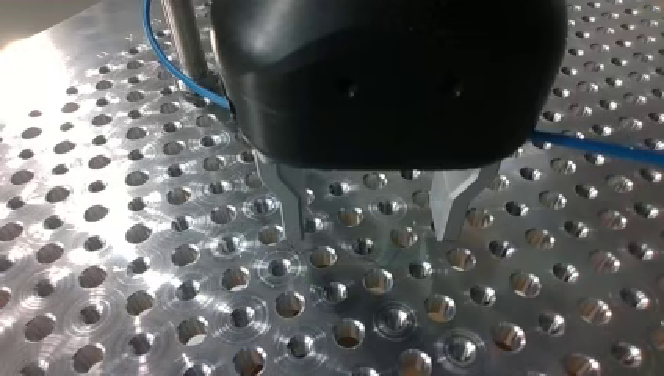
### Find the depth of the spot at pixel (115, 185). No need to be exact. Say it as you would aloud.
Eighteen centimetres

### What's the distance to the spot at pixel (10, 328) from the camera position? No need to be exact. Say it as you would aloud.
Fourteen centimetres

### depth of the spot at pixel (230, 188)
No need to be exact. Say it as you would aloud.
Eighteen centimetres

### From the camera, how far is the spot at pixel (118, 27)? No need to be exact. Say it as you would aloud.
Twenty-six centimetres

### How far is the spot at pixel (378, 276) from where the picture was taken? No need to be exact. Say it as you would aloud.
Fifteen centimetres

